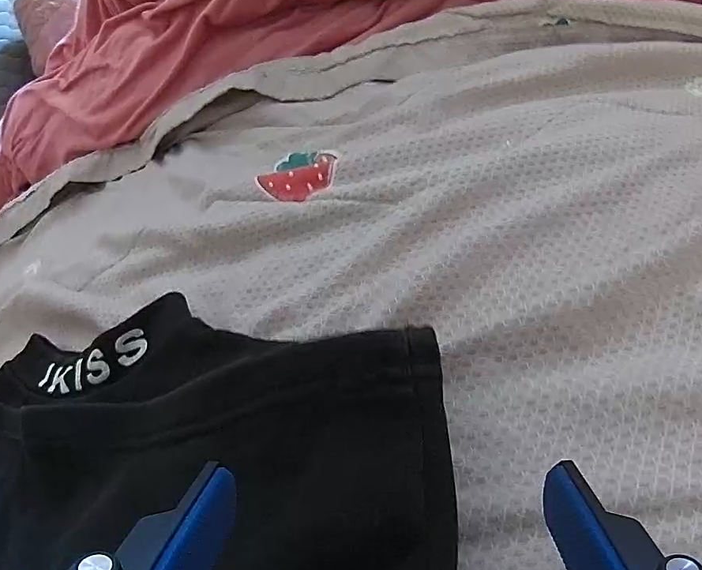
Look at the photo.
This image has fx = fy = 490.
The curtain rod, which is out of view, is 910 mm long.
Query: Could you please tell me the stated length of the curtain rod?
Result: 910 mm
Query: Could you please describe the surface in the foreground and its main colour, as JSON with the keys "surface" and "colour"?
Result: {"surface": "textured fabric bedding", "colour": "beige"}
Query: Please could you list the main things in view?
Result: Black garment, beige cover, coral fabric, gripper fingers
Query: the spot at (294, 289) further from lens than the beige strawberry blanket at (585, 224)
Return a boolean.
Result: true
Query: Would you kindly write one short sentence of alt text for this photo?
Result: A folded black garment lies on rumpled bedding, with two blue-and-black gripper fingers at the bottom edge.
